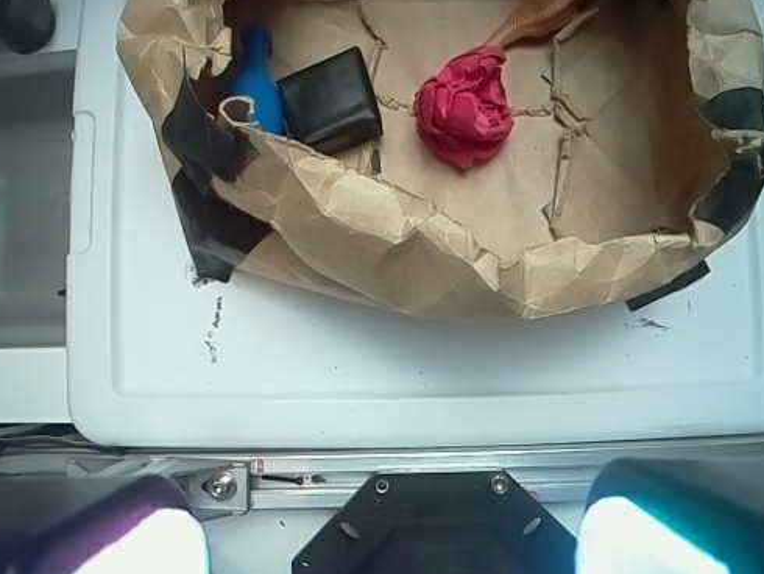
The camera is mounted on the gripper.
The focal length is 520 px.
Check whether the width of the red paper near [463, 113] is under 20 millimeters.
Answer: no
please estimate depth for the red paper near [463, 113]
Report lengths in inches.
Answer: 10 inches
